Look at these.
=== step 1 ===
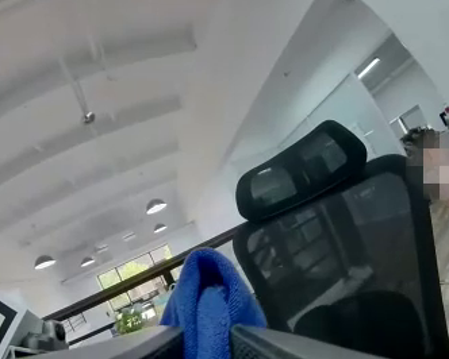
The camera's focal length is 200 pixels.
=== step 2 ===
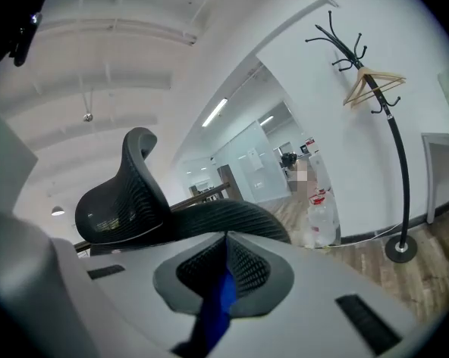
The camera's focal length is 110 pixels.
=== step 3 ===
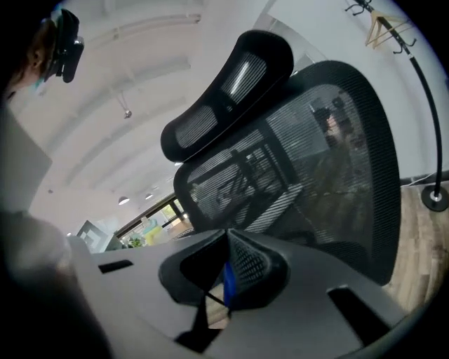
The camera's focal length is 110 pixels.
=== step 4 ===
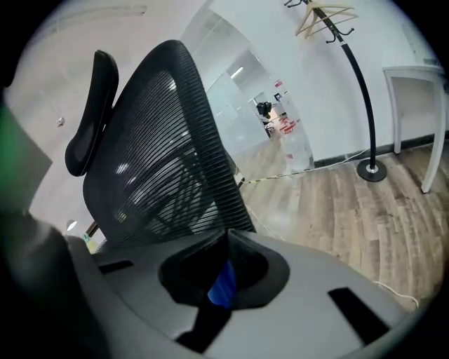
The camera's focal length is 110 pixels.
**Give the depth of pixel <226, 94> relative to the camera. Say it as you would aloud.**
two hundred sixty-five centimetres

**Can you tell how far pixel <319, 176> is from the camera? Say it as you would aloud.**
ninety-one centimetres

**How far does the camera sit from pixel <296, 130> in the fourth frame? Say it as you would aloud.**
ninety-eight centimetres

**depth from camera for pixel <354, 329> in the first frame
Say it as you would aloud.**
thirty-eight centimetres

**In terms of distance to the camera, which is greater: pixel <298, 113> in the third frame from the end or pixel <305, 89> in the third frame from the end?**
pixel <298, 113> in the third frame from the end

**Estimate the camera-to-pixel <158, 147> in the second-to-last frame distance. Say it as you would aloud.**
four hundred four centimetres

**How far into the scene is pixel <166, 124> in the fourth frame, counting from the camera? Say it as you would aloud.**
thirteen centimetres

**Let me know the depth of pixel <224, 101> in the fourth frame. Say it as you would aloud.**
two hundred eighty-three centimetres

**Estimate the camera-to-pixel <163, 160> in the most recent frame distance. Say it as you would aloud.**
fourteen centimetres

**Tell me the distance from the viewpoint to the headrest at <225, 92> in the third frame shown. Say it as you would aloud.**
nineteen centimetres

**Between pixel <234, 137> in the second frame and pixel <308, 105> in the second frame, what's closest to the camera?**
pixel <308, 105> in the second frame

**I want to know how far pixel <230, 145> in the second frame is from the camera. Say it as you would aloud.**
three hundred ninety-two centimetres

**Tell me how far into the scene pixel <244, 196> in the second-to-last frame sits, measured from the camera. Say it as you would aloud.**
twenty-two centimetres

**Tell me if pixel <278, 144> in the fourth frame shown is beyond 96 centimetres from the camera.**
yes

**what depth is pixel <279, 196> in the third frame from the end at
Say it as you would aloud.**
three hundred fourteen centimetres

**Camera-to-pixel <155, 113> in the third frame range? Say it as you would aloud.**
two hundred sixty-six centimetres

